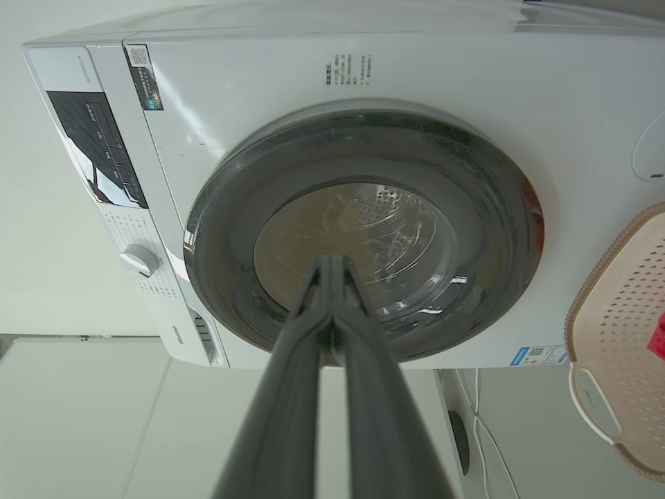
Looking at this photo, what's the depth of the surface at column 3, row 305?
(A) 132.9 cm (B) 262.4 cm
A
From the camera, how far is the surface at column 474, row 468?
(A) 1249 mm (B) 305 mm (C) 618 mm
A
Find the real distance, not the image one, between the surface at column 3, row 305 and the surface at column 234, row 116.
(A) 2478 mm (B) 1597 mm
B
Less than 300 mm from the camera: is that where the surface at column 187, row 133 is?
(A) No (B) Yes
A
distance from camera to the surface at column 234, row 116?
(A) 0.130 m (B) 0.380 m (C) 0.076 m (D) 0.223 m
B
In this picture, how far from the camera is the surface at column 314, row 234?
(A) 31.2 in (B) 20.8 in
B
